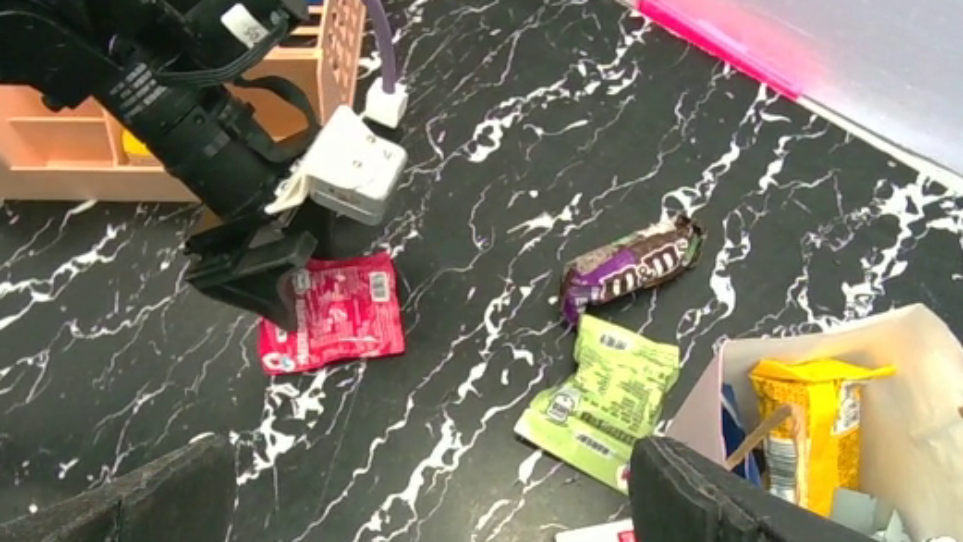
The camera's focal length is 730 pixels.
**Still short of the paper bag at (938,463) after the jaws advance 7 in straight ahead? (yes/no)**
no

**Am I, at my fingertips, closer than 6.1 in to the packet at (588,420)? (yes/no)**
no

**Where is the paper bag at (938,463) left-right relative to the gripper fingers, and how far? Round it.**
right: 8 in

